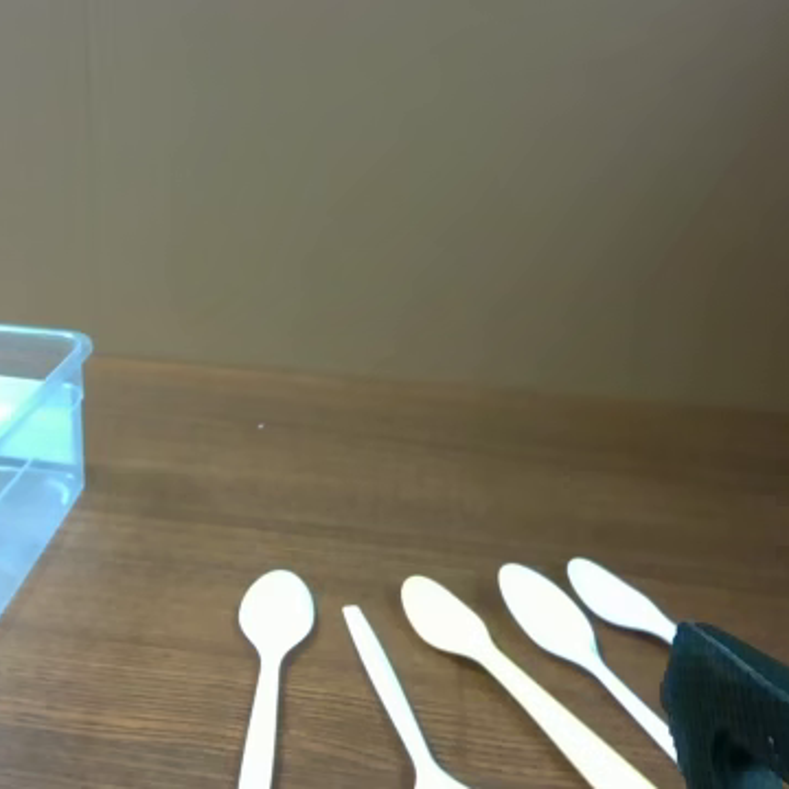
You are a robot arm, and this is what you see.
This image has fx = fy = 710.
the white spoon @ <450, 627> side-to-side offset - right 6.3 cm
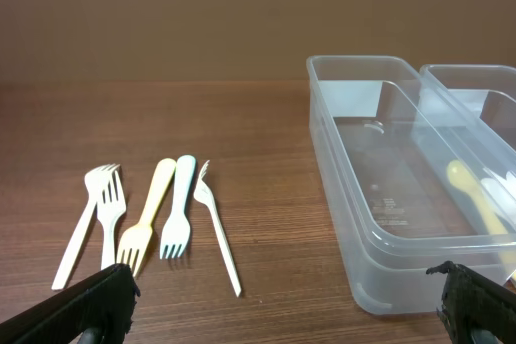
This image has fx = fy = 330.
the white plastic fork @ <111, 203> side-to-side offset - left 18.3 cm
